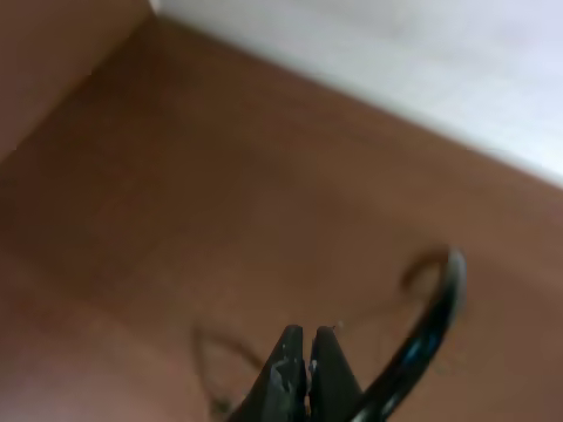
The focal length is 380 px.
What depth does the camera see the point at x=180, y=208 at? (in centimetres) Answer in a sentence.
The depth of the point at x=180, y=208 is 51.9 centimetres.
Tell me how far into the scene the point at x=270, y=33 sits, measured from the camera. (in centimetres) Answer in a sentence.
The point at x=270, y=33 appears at a camera distance of 54.4 centimetres.
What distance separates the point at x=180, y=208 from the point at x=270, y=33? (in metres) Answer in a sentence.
The 3D distance between the point at x=180, y=208 and the point at x=270, y=33 comes to 0.277 metres.
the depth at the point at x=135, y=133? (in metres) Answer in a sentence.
From the lens, the point at x=135, y=133 is about 0.576 metres away.
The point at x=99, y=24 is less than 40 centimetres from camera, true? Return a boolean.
false
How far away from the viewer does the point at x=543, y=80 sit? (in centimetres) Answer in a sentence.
In this image, the depth of the point at x=543, y=80 is roughly 38.6 centimetres.
